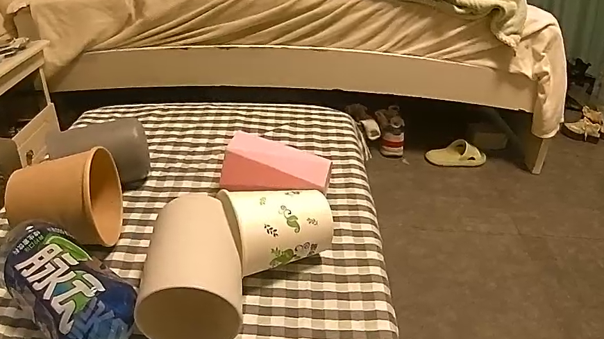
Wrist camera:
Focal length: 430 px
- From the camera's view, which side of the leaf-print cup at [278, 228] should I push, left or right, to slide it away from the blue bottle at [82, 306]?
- left
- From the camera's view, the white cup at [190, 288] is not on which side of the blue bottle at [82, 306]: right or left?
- left
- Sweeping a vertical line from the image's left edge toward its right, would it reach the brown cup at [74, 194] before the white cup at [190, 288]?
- yes
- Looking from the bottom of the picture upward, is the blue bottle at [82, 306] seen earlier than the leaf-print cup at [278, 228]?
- yes
